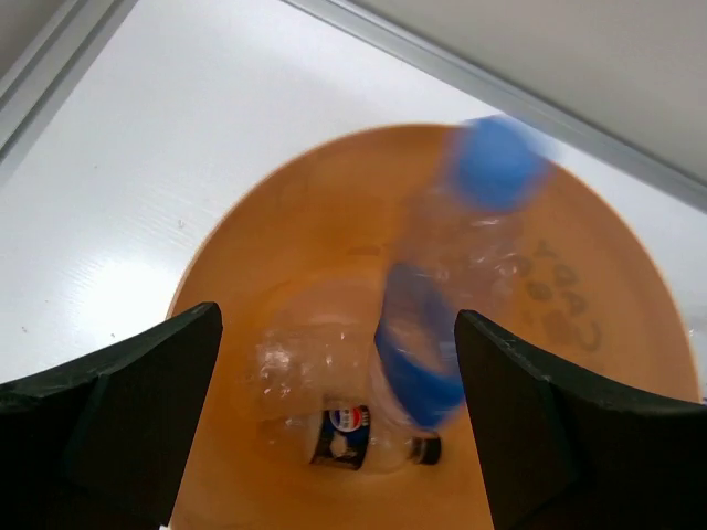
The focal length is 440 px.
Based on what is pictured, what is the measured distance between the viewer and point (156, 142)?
42.1 cm

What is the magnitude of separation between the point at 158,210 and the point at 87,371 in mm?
355

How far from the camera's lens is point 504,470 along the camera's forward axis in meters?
0.101

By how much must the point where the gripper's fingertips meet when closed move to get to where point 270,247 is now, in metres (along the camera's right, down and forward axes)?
(-0.039, -0.028, 0.086)

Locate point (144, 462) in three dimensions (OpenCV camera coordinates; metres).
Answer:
(-0.048, 0.044, 0.099)

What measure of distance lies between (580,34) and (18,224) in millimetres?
571

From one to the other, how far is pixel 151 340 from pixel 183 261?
31.3 cm

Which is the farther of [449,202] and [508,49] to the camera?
[508,49]

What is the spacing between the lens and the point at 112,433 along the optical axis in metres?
0.085

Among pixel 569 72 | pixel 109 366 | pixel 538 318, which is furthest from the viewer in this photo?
pixel 569 72

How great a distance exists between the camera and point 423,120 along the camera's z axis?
1.575ft

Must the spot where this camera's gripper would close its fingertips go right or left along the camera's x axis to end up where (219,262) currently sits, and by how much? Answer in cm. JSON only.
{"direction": "left", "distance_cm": 5.3}

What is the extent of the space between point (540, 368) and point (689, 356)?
15.5cm

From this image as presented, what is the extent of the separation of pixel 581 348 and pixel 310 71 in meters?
0.383

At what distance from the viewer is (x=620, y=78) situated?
18.40 inches

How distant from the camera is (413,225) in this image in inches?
11.20

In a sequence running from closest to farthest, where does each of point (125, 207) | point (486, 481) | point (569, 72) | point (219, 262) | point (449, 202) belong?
1. point (486, 481)
2. point (219, 262)
3. point (449, 202)
4. point (125, 207)
5. point (569, 72)

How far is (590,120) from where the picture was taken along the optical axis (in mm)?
531

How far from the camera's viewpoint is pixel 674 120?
0.487 meters

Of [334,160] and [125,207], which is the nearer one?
[334,160]

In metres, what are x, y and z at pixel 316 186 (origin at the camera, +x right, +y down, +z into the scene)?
(-0.018, -0.041, 0.215)

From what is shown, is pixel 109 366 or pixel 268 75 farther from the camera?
pixel 268 75

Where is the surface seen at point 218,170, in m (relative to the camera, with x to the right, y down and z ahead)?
(-0.133, -0.097, 0.426)

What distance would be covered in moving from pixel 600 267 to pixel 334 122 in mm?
316

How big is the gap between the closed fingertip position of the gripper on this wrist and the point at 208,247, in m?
0.064

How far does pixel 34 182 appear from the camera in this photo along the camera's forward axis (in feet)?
1.285

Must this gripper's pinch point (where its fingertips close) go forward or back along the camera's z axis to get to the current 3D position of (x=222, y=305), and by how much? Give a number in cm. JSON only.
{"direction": "forward", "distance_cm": 6.9}
